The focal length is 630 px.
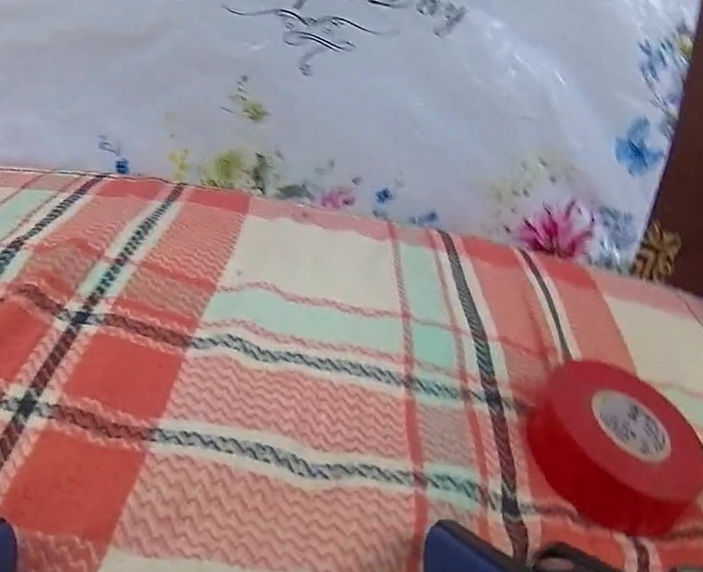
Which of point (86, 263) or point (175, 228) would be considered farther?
point (175, 228)

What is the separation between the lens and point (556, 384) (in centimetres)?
21.2

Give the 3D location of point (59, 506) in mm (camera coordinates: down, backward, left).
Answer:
(53, -134, 71)

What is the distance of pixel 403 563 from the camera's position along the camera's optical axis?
0.483 ft

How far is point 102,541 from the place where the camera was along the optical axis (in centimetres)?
12.9

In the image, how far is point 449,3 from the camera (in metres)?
0.33

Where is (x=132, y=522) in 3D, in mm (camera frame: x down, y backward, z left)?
(57, -137, 52)

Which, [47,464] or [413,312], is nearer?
[47,464]

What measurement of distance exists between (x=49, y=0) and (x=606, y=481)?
36.4 centimetres

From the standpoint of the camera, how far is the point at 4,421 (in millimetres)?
153

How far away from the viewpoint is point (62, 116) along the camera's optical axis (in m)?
0.34

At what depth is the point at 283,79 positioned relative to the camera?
34.4cm

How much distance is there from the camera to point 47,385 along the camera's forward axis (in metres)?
0.17

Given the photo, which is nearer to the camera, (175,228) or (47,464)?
(47,464)

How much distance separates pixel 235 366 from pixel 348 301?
0.226ft

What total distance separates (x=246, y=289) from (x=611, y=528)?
16.2cm

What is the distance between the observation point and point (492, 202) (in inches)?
15.04

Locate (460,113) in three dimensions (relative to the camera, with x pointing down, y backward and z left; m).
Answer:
(-0.101, -0.357, -0.067)

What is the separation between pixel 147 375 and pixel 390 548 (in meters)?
0.09

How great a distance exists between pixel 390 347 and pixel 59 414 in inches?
4.79

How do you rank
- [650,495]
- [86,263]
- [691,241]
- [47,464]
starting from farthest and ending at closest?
1. [691,241]
2. [86,263]
3. [650,495]
4. [47,464]

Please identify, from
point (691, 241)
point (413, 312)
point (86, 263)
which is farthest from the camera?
point (691, 241)

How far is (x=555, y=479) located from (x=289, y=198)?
0.802ft
